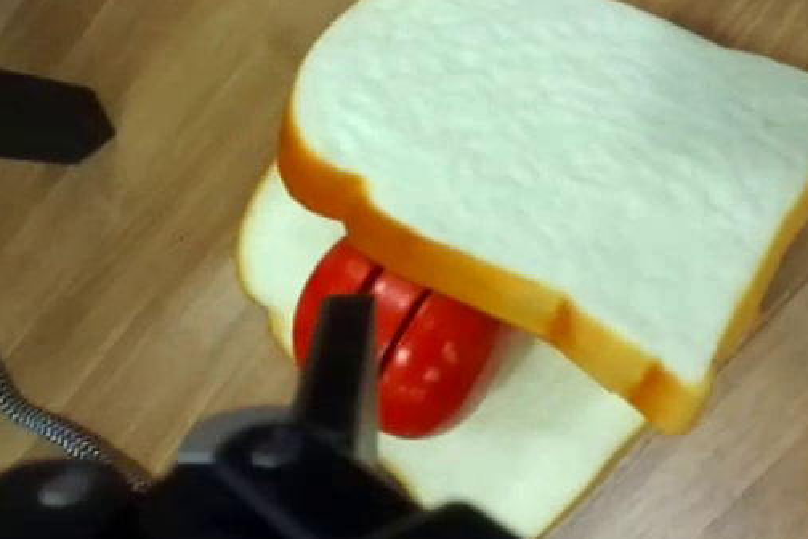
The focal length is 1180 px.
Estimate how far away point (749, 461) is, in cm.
32.8
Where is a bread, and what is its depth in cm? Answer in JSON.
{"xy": [653, 201], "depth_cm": 29.9}
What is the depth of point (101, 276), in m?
0.395
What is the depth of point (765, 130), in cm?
30.3
